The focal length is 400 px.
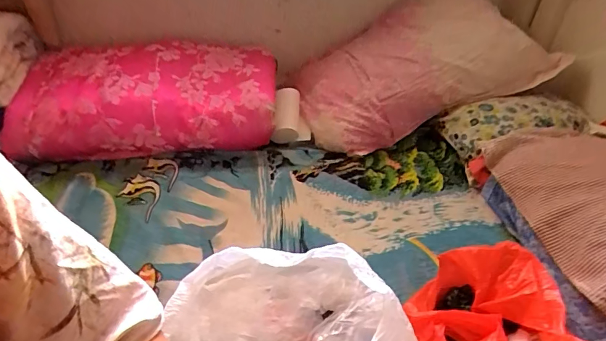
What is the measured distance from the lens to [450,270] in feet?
2.218

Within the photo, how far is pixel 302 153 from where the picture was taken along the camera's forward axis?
0.984m

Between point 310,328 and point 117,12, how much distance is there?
1.049 meters

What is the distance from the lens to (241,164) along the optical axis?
3.085 feet

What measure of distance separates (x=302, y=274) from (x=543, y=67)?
30.63 inches

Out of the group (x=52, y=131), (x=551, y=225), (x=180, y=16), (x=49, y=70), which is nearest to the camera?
(x=551, y=225)

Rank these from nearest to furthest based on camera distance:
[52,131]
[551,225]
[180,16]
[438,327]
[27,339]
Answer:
[27,339]
[438,327]
[551,225]
[52,131]
[180,16]

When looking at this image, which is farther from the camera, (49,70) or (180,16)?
(180,16)

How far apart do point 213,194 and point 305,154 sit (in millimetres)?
247

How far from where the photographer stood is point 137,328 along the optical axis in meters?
0.342

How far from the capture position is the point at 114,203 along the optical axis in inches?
32.88

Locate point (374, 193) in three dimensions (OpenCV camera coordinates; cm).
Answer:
(15.9, 5.0, 88.1)

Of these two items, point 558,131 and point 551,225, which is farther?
point 558,131

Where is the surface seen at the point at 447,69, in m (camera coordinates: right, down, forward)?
(0.337, -0.235, 0.915)

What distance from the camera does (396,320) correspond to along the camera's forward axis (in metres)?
0.454

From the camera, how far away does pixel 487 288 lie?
634mm

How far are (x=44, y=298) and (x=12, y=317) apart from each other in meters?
0.020

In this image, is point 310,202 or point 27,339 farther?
point 310,202

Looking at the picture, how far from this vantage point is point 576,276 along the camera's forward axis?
649 millimetres

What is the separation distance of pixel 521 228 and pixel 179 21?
39.43 inches

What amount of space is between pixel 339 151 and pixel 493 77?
0.410 metres

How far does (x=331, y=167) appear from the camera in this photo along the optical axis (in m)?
0.949

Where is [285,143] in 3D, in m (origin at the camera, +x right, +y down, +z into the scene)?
(-0.043, -0.070, 1.016)
